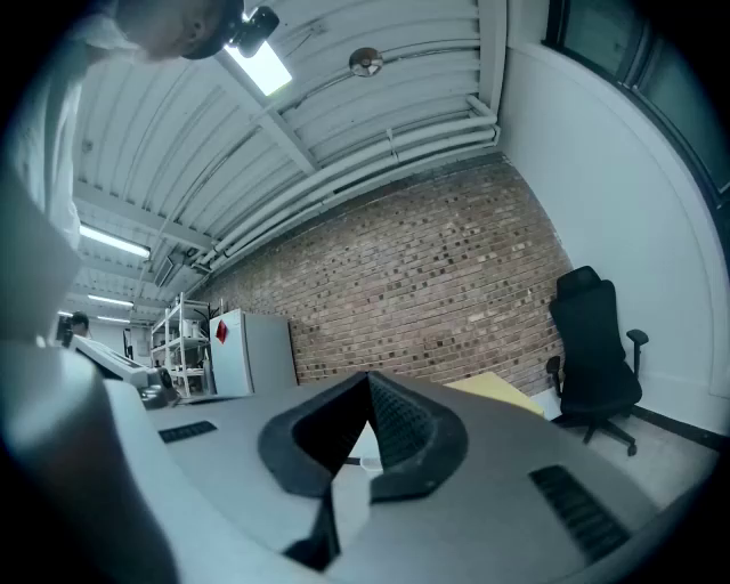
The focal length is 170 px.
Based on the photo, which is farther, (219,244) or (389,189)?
(219,244)

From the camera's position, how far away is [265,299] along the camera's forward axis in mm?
1934

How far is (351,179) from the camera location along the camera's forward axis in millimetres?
1470

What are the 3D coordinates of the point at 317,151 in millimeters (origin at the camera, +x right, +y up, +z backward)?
(-496, 1385, -1445)

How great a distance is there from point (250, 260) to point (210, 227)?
2.884 ft

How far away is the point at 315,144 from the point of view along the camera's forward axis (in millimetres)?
1369

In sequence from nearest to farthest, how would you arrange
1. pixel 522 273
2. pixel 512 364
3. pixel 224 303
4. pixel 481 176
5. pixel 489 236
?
pixel 512 364 → pixel 522 273 → pixel 489 236 → pixel 481 176 → pixel 224 303

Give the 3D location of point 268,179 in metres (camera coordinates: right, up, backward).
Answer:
(-1.125, 1.237, -1.630)

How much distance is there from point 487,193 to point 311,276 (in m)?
1.897

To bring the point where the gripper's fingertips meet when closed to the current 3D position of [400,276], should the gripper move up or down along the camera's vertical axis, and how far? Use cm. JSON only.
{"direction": "up", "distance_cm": 14.2}

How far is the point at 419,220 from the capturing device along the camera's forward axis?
1452mm

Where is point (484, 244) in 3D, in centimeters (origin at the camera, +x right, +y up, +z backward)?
(96.1, 34.7, -122.2)

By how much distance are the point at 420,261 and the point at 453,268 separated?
274mm

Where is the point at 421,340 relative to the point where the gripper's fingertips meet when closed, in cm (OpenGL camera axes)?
(43.3, -36.1, -115.8)

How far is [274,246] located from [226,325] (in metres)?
1.211

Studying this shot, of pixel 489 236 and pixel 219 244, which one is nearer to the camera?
pixel 489 236

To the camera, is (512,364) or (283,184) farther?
(283,184)

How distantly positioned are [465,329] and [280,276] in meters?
1.972

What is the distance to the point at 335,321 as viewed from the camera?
1.543m

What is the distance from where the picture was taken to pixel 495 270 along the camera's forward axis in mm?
1158

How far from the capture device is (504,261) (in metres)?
1.143

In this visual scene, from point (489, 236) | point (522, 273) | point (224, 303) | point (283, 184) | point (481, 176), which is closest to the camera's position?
point (522, 273)

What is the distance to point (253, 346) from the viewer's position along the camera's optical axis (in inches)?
47.63

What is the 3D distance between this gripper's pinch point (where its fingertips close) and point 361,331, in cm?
137.8

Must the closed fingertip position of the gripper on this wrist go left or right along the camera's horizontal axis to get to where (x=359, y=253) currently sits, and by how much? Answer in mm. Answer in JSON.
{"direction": "left", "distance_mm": 55}

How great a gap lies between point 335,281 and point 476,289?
121.9 centimetres

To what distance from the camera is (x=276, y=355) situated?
4.611 feet
